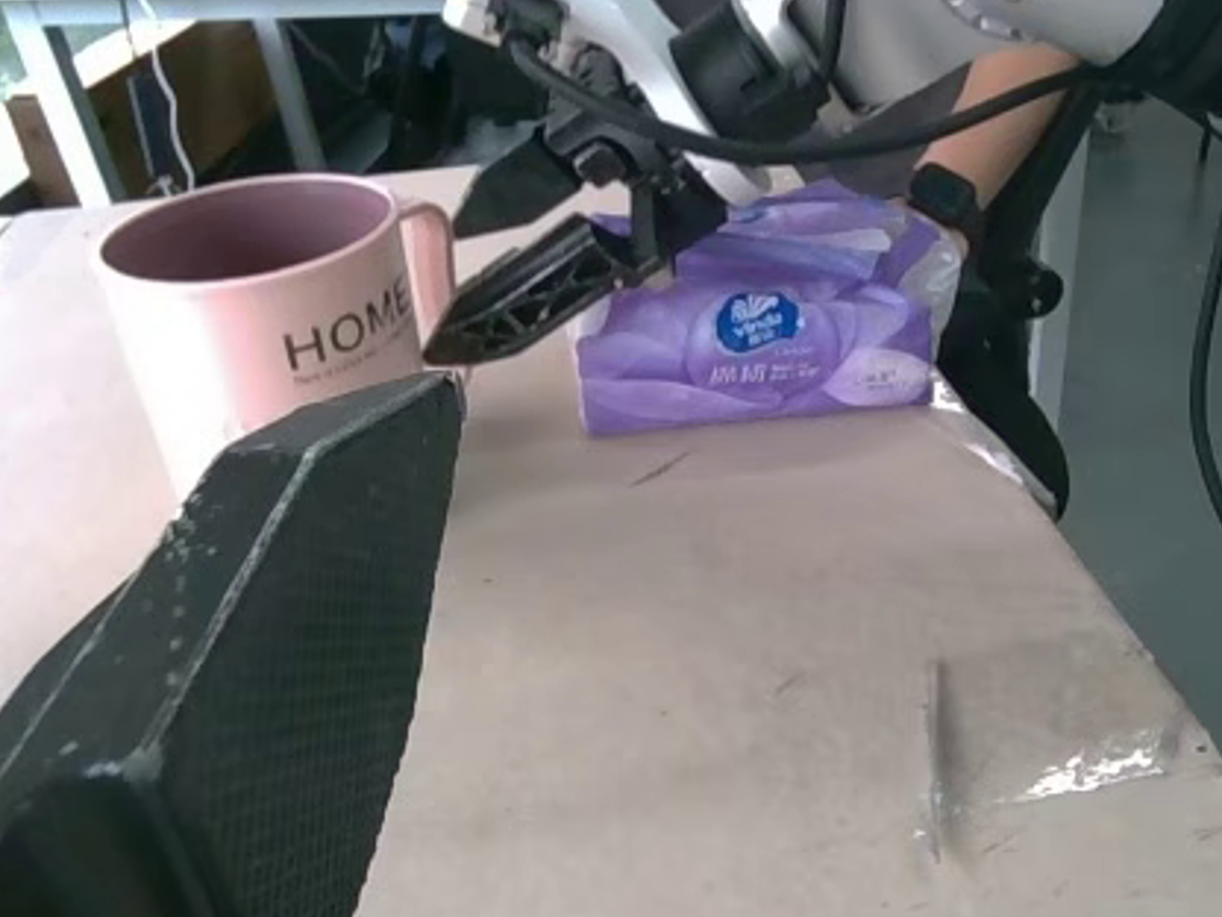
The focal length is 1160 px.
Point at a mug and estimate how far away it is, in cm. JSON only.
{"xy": [271, 298], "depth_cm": 29.4}
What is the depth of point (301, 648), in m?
0.069
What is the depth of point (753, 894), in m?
0.240
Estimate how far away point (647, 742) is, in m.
0.275
